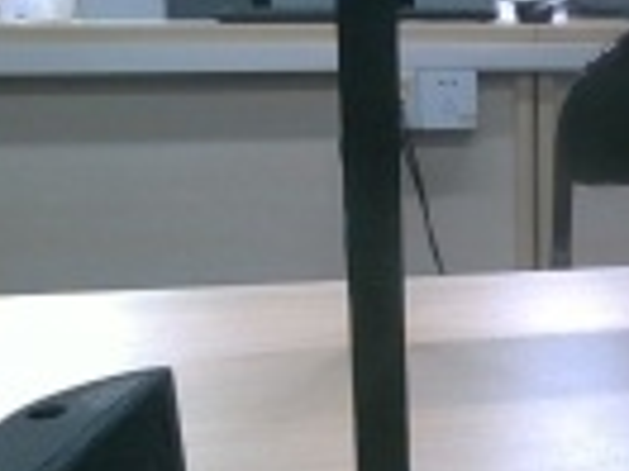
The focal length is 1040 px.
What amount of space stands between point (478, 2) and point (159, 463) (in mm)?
1878

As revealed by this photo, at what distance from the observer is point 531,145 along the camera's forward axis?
1.57 meters

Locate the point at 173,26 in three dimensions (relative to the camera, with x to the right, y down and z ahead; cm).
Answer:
(-17.5, -27.7, 151.4)

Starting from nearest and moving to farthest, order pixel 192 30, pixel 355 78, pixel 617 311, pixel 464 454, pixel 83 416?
pixel 83 416 → pixel 355 78 → pixel 464 454 → pixel 617 311 → pixel 192 30

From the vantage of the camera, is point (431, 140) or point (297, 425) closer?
point (297, 425)

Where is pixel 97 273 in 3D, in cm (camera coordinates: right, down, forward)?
(-29.4, 5.8, 159.8)

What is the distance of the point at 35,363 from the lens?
0.48 m

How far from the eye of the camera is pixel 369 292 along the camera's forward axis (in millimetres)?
251

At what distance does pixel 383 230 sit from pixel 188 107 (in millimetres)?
1331

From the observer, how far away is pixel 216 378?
44.0 cm

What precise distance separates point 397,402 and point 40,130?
1361 mm

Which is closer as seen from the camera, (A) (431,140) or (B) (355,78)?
(B) (355,78)

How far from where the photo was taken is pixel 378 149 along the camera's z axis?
0.24 metres

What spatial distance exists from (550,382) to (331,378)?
89mm

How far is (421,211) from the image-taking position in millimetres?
1595

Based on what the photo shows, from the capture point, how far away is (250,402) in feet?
1.34

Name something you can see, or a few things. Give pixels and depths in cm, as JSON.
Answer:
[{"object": "shelf rack", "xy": [369, 240], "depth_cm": 24.7}]

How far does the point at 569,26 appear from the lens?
1550 millimetres
